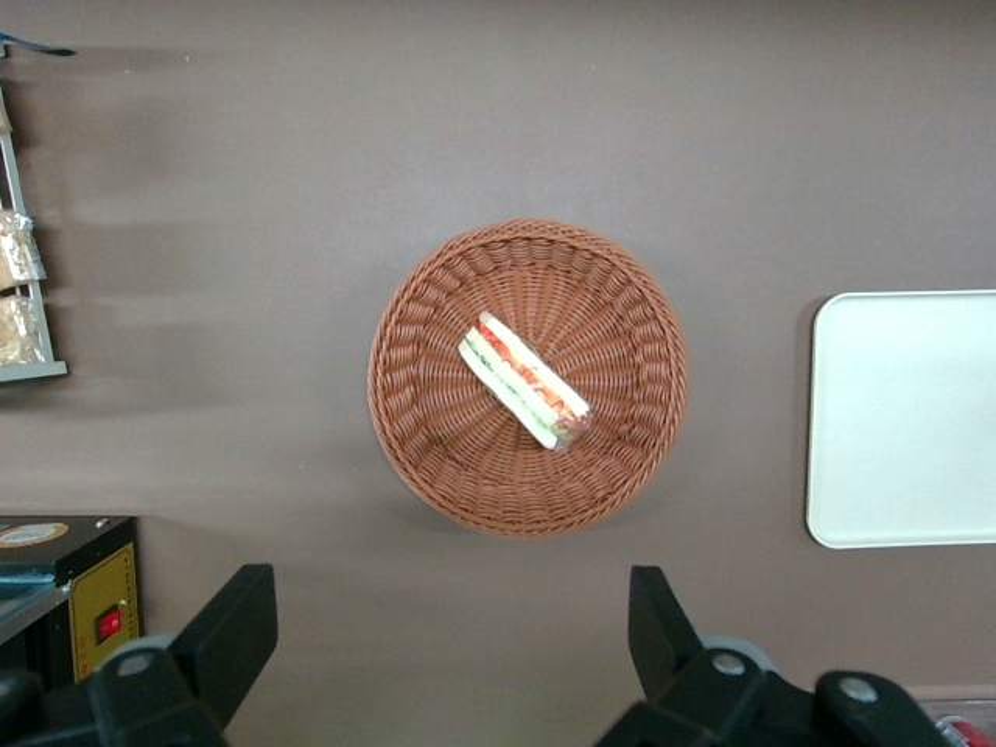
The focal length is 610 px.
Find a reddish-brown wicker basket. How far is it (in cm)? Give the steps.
Position in the image: (571, 291)
Edge pixels: (369, 378), (685, 378)
Span in the image = 685 − 369 = 316 px
Actual span ≈ 29.1 cm
Depth = focal length × actual span / span in the image = 610 × 29.1 / 316 = 56.2 cm
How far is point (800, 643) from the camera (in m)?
0.646
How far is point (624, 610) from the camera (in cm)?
63.8
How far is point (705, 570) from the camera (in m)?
0.635
